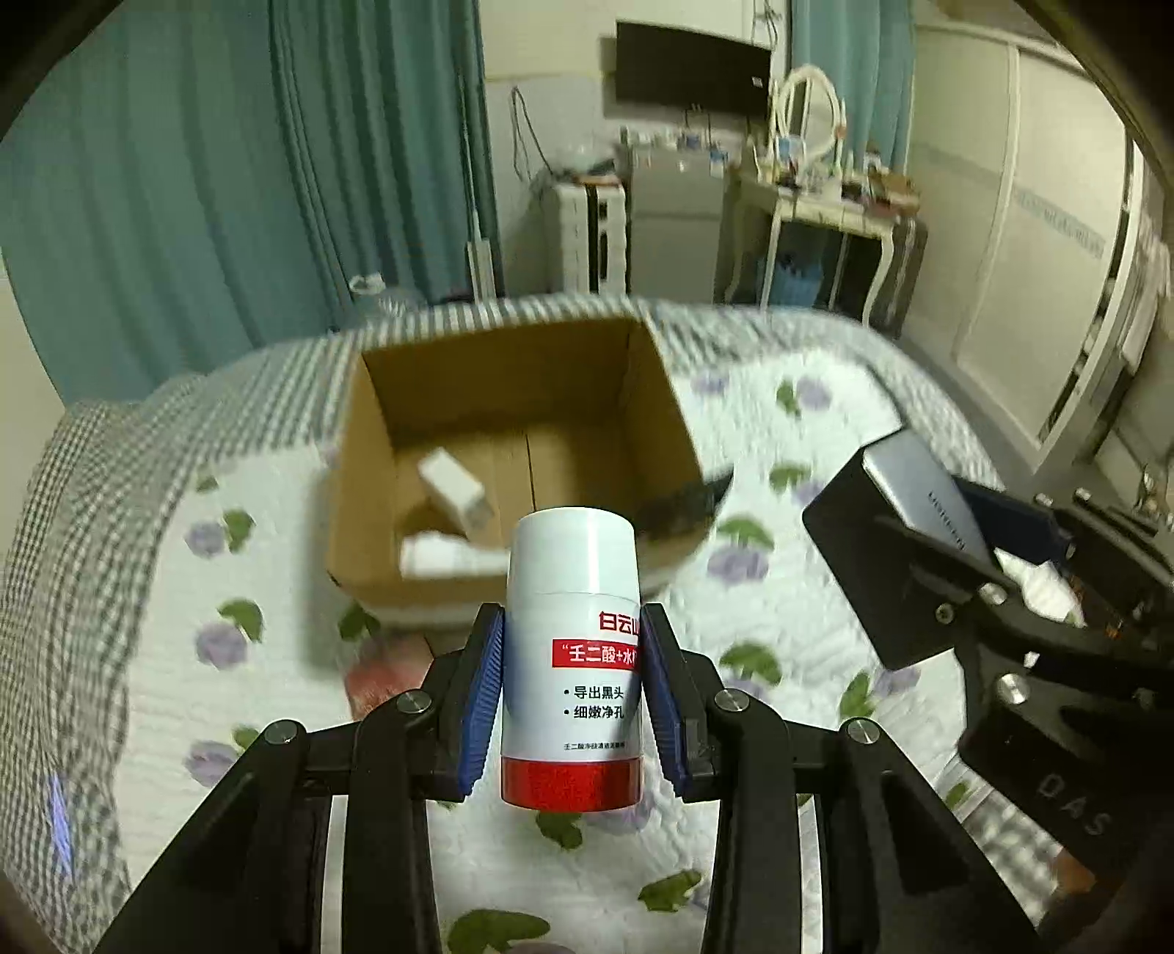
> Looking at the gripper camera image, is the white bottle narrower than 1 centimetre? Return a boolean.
False
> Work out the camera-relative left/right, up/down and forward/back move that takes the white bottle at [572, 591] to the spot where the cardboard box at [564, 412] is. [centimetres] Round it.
1 centimetre to the left, 10 centimetres up and 31 centimetres forward.
